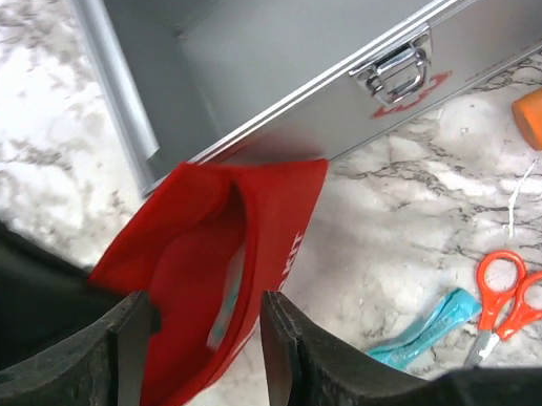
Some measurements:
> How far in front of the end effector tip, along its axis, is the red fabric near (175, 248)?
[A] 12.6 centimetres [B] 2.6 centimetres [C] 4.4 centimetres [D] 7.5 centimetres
C
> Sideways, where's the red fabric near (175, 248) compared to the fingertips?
Left by 1.5 centimetres
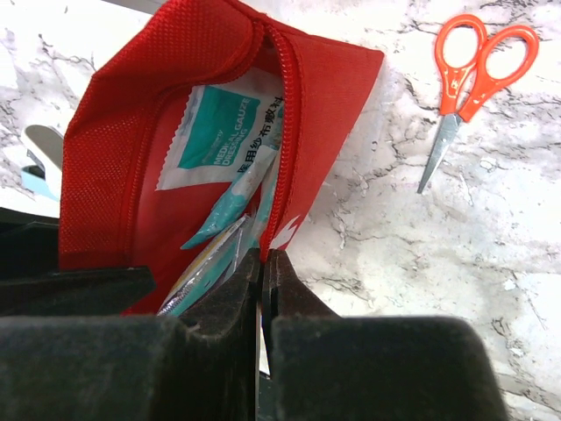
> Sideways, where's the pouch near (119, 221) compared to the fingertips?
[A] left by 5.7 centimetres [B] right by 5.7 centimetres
A
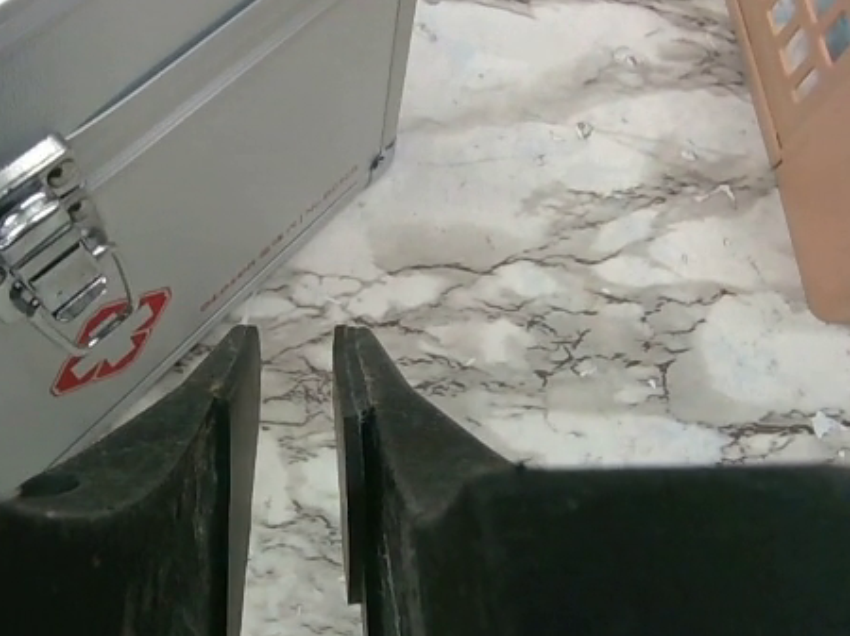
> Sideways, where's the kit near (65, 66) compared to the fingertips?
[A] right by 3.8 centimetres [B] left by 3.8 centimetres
B
